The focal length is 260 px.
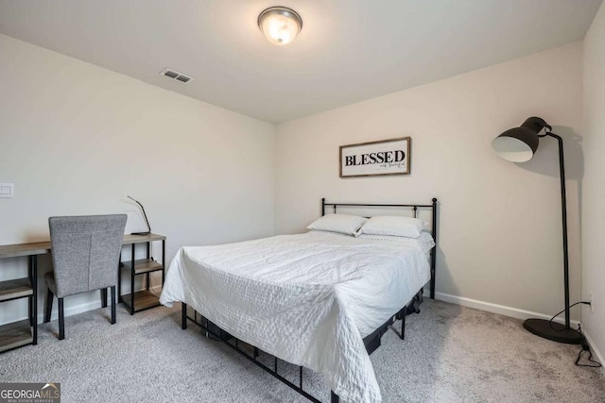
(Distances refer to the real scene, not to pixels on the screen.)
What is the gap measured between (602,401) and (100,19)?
13.3 ft

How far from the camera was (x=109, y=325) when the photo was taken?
7.41 ft

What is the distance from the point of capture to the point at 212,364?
5.63ft

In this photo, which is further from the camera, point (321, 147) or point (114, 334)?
point (321, 147)

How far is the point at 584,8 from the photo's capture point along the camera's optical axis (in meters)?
1.78

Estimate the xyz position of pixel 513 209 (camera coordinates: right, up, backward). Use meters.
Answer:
(2.00, -0.08, -2.43)

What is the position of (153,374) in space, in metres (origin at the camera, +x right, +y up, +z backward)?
(-0.94, -1.09, -1.62)

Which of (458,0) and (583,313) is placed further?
(583,313)

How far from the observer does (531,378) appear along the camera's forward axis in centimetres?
158

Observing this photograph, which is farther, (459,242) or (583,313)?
(459,242)

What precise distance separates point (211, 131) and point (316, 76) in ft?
5.51

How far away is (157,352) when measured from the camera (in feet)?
6.07

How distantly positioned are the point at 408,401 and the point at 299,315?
79 centimetres

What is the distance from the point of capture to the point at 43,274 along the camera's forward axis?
7.75ft

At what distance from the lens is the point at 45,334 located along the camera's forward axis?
2.08m

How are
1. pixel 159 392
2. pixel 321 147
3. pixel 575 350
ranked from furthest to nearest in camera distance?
pixel 321 147 → pixel 575 350 → pixel 159 392

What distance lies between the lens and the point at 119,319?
236cm

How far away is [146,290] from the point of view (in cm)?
296

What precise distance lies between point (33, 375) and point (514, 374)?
3.02 m

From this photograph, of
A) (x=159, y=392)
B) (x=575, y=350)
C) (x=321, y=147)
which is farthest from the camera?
(x=321, y=147)

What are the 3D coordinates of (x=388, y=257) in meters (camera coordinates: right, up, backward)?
(0.66, -0.42, -1.95)

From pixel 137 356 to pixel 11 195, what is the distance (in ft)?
5.86

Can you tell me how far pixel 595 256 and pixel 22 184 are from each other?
4571 mm
